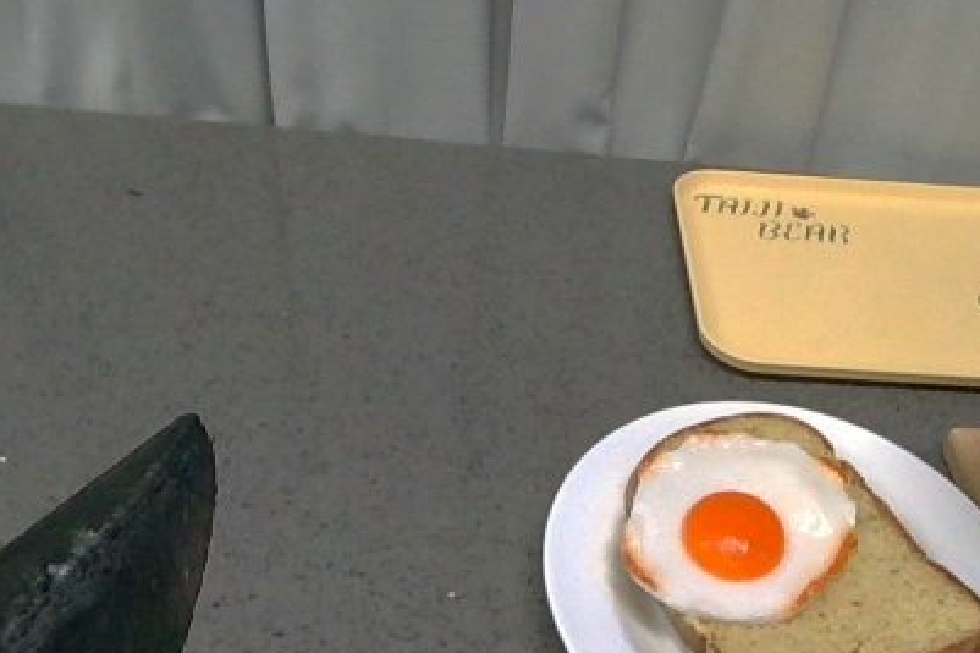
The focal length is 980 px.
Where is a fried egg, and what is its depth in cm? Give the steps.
Pixel: (739, 527)
Edge pixels: (630, 508), (851, 549)
Size in pixels = sqrt((851 - 630)^2 + (549 - 508)^2) = 225 px
Physical size: about 8.6 cm
Distance = focal length * physical size / size in pixels = 980 * 8.6 / 225 = 37.5 cm
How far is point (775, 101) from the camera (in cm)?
72.4
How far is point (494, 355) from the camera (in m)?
0.551
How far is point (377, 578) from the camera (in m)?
0.416
